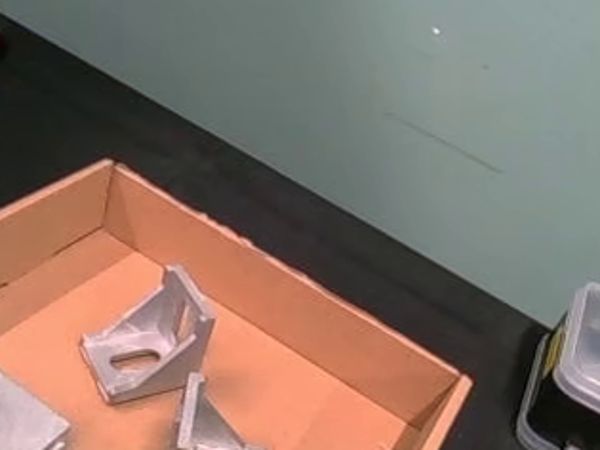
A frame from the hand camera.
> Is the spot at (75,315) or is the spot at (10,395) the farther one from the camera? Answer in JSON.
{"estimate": "spot at (75,315)"}
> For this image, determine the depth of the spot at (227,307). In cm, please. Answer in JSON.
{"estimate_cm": 36.3}
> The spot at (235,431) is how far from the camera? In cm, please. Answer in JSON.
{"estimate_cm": 28.7}
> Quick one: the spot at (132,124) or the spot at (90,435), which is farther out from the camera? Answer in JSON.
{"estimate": "spot at (132,124)"}
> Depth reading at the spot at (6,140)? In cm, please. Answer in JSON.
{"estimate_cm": 41.6}
